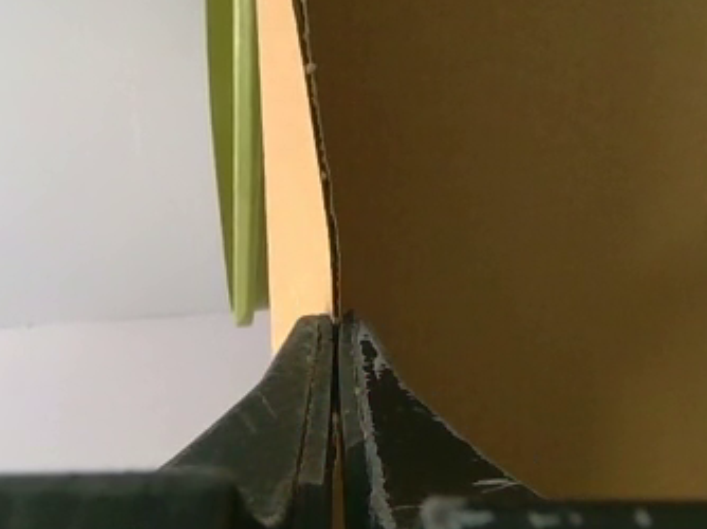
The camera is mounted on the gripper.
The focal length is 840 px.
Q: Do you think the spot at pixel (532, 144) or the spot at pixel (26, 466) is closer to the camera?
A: The spot at pixel (532, 144).
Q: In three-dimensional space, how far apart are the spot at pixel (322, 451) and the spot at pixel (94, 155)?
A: ~73.2 cm.
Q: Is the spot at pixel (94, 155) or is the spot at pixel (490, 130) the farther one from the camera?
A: The spot at pixel (94, 155).
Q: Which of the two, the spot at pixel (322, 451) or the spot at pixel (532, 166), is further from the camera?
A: The spot at pixel (532, 166).
